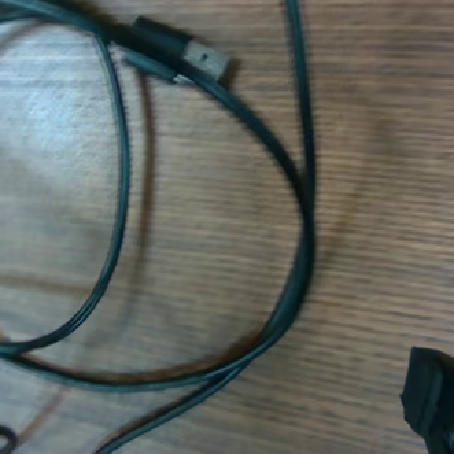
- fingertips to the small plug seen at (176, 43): 8.9 centimetres
